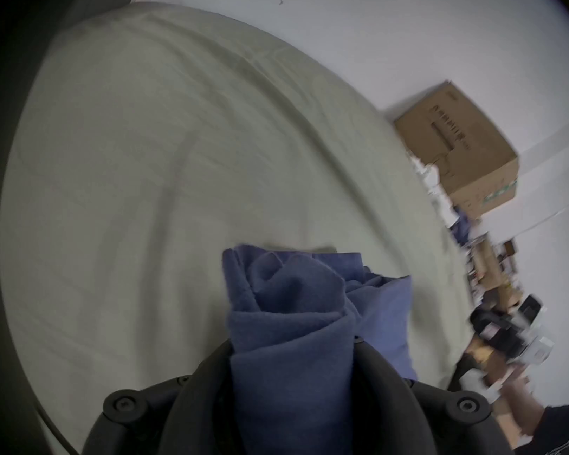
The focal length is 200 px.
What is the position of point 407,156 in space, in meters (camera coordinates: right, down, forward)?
(0.514, -0.313, 0.714)

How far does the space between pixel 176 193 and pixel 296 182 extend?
4.41 inches

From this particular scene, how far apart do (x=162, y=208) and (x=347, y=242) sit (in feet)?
0.55

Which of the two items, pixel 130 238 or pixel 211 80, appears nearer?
pixel 130 238

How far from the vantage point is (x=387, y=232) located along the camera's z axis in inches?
10.35

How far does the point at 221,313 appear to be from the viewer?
0.10 metres

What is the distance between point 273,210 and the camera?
16.0cm

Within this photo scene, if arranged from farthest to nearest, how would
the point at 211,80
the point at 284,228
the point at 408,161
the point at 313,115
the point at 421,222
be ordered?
the point at 408,161 > the point at 421,222 > the point at 313,115 > the point at 211,80 > the point at 284,228

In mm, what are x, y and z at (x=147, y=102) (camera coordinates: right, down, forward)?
(-127, -117, 132)

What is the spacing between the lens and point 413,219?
0.37 meters

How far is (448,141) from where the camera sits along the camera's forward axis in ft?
2.29

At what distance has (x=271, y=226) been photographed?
0.15 m

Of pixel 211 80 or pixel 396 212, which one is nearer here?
pixel 211 80

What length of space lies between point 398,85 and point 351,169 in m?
0.99

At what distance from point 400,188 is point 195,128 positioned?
42.1 centimetres

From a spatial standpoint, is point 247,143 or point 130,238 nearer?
point 130,238

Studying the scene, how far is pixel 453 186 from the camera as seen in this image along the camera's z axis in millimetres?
674

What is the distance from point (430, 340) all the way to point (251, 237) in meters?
0.33

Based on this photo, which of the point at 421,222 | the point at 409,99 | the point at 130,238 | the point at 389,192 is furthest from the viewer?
the point at 409,99

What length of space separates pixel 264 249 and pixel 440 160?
1033 millimetres

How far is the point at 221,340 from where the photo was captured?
0.10 metres

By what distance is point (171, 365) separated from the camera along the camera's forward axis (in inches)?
3.01

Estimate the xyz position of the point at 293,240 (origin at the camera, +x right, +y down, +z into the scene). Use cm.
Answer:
(0.7, 1.1, 15.8)
